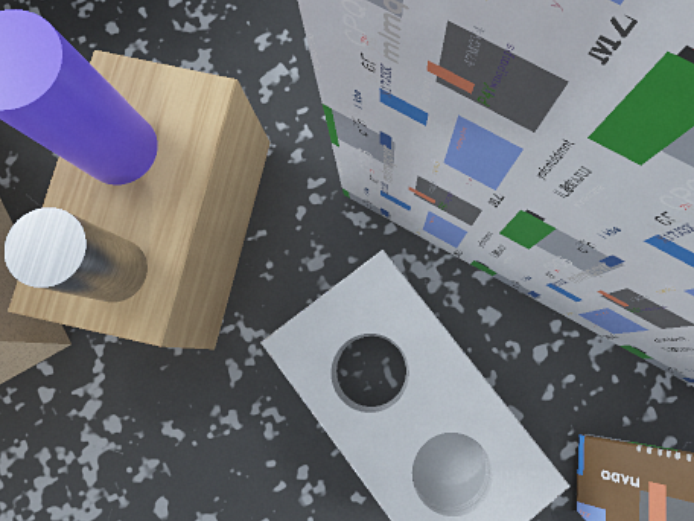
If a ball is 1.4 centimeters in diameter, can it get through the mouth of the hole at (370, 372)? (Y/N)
Y
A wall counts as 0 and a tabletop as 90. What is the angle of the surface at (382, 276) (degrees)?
90
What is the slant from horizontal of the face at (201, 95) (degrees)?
0
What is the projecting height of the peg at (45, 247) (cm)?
2.7
